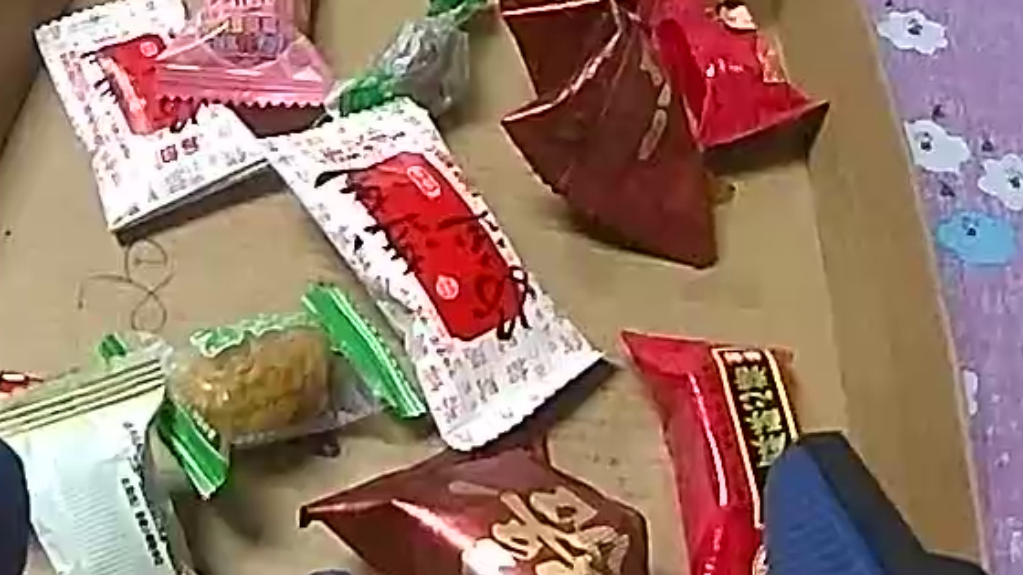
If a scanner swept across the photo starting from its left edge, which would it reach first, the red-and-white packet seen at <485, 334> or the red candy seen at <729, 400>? The red-and-white packet.
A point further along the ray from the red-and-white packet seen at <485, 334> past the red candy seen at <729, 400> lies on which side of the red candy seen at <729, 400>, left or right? Right.
